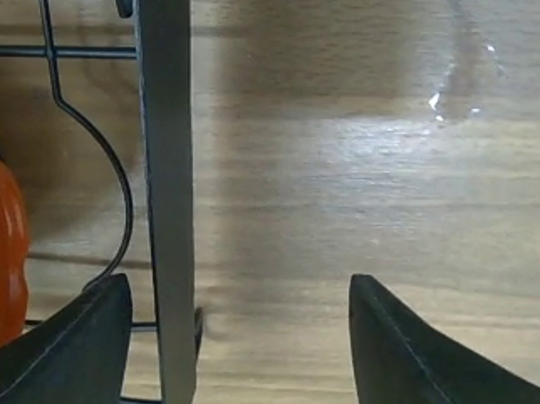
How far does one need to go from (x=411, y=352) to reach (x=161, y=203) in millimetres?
71

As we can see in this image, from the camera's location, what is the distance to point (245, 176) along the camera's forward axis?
0.206 metres

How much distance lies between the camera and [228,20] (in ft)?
0.597

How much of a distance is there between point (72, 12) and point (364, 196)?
0.333 feet

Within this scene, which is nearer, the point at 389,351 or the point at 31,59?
the point at 389,351

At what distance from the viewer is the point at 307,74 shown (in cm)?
18.8

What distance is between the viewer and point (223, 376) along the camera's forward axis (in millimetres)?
249

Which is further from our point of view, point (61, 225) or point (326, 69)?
point (61, 225)

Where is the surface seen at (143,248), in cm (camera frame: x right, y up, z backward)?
(-4.3, -1.6, -22.2)

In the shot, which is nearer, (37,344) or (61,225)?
(37,344)

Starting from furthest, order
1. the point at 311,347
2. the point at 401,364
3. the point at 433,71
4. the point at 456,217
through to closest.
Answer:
the point at 311,347, the point at 456,217, the point at 433,71, the point at 401,364

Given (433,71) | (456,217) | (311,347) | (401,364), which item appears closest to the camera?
(401,364)

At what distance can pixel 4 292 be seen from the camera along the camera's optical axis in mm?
160

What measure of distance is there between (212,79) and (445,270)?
0.098 m

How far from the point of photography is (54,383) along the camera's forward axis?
0.309 ft

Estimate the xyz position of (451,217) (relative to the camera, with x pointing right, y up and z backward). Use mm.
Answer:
(57, -5, -206)

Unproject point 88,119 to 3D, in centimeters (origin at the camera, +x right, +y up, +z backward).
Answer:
(-5.6, 2.5, -20.1)

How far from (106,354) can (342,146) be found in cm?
10.2

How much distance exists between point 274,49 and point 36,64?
0.071 m

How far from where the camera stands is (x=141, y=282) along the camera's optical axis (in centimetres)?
23.0

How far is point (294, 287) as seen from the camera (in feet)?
0.740

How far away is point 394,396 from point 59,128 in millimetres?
146

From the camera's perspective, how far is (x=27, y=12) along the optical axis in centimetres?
18.6
